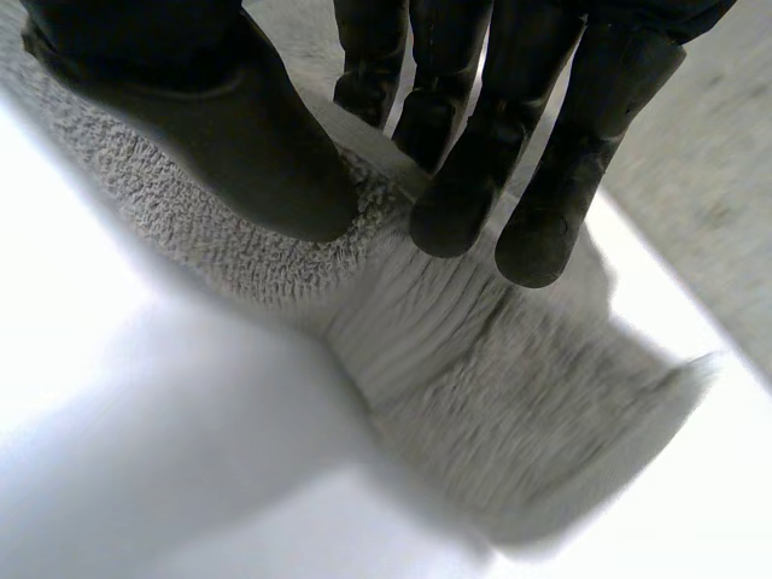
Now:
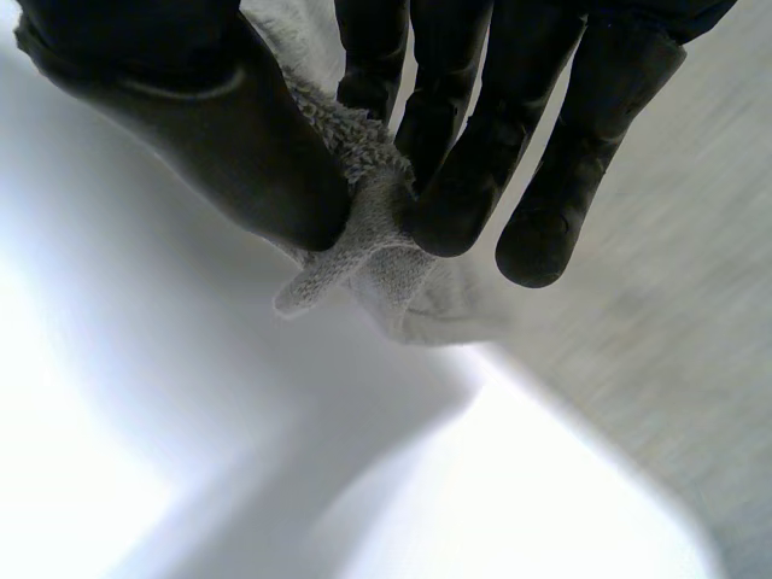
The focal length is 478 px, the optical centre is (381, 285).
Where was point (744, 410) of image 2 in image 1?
out of view
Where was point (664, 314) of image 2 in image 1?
out of view
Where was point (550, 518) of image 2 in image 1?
out of view
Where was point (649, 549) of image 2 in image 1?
out of view
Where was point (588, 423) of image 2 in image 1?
out of view
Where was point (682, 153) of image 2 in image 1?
out of view
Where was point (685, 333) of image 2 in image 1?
out of view
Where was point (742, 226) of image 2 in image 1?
out of view
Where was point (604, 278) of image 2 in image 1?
out of view
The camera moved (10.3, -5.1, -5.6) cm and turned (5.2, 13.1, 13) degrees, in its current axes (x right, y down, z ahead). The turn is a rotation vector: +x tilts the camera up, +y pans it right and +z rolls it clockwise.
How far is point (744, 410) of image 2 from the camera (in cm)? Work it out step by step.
In image 1: out of view, so can't triangulate
Depth by eye ≈ 52.3 cm
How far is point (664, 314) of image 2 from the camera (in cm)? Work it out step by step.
In image 1: out of view, so can't triangulate
Depth by eye ≈ 53.7 cm
